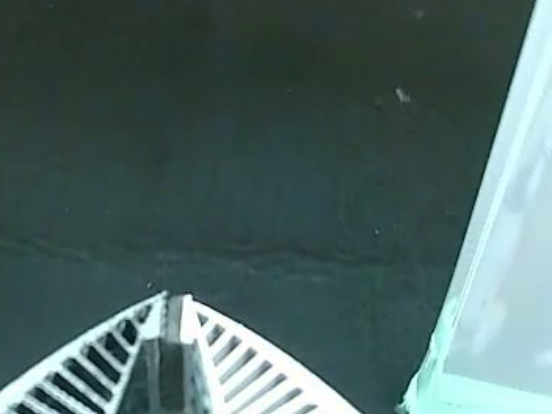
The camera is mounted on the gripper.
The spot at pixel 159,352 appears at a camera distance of 12.4 centimeters.
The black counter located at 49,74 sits 40.0 centimeters from the camera.
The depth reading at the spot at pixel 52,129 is 38.6 centimeters.
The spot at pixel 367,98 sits 36.4 centimeters from the camera.
